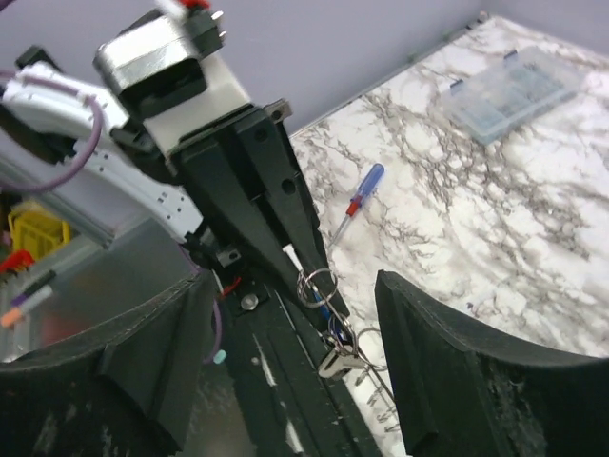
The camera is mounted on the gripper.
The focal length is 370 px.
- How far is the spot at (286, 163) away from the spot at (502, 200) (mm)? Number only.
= 506
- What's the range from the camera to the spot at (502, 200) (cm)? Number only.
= 59.7
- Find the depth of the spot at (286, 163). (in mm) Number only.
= 212
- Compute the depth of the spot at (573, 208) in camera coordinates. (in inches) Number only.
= 21.8
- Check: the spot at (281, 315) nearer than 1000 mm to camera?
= Yep
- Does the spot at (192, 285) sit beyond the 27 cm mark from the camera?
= Nope
